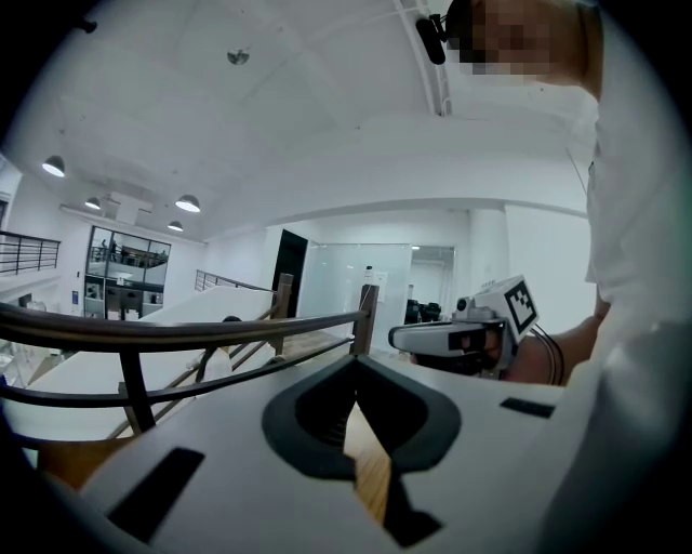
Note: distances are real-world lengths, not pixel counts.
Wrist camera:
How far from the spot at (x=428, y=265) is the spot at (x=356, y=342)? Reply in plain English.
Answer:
Just about 4.34 m.
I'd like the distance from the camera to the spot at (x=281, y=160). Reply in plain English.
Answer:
Its depth is about 2.72 m.
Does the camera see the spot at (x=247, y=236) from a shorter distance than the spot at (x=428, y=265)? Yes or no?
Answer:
Yes
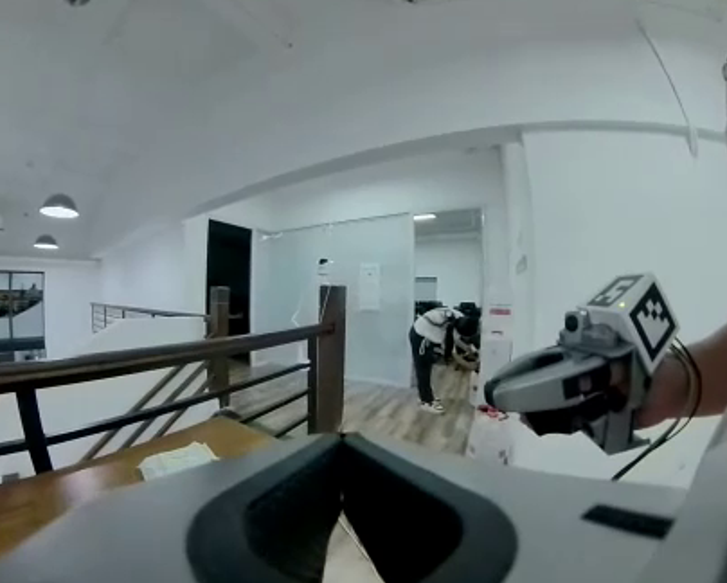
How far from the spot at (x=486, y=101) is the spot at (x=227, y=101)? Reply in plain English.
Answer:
Just about 2.50 m.
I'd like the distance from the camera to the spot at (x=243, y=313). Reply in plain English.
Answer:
Its depth is about 4.31 m.
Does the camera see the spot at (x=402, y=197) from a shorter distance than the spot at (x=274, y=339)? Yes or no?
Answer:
No
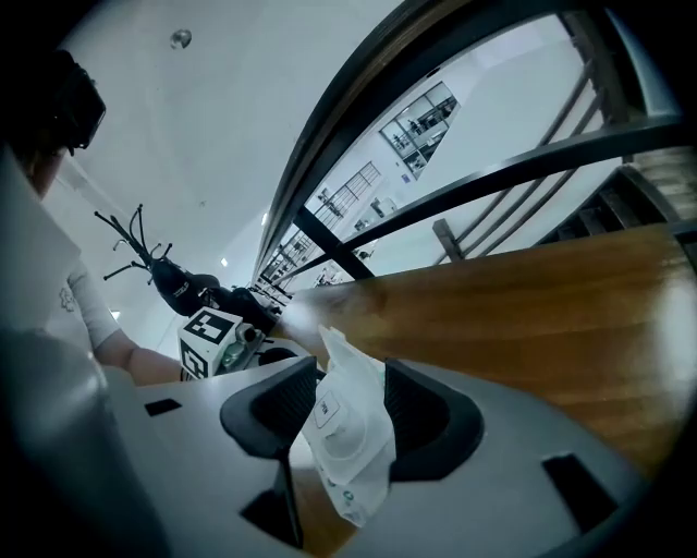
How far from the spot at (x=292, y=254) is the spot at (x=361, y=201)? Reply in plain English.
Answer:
Just about 3.31 m.
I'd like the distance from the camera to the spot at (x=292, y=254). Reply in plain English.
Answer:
Its depth is about 5.36 m.
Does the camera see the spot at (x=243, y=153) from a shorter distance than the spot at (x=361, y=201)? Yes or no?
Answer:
Yes
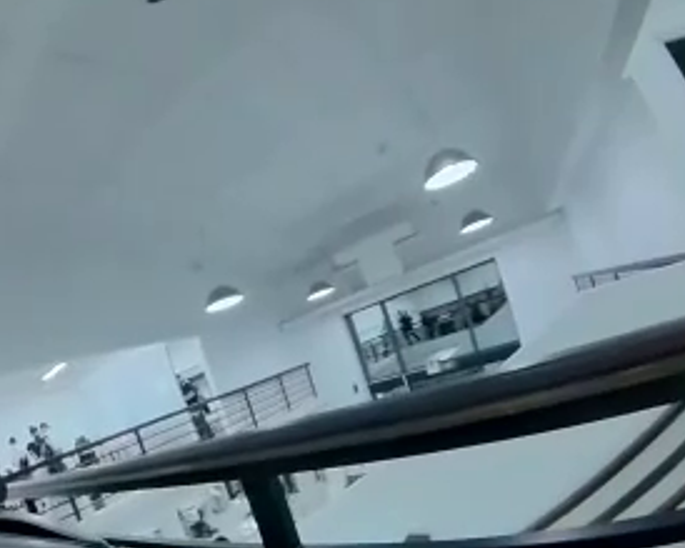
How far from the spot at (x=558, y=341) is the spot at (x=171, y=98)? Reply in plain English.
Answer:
Just about 3.27 m.
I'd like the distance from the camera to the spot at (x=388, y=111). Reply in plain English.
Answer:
Its depth is about 4.45 m.
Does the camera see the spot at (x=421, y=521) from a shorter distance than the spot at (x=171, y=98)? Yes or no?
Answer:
Yes
